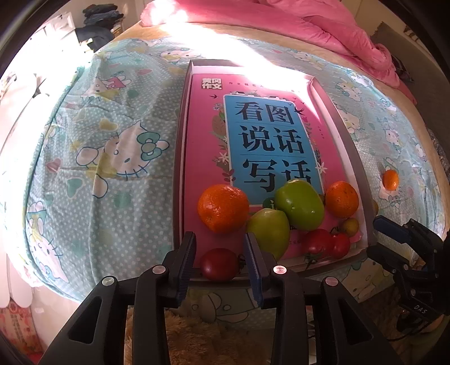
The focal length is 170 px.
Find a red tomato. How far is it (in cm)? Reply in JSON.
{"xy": [219, 264], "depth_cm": 12.4}
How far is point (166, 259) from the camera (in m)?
0.09
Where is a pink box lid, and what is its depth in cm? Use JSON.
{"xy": [197, 157], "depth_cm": 18.1}
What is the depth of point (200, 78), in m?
0.23
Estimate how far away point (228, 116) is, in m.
0.21
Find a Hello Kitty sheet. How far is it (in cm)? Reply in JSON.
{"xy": [98, 157], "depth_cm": 16.9}
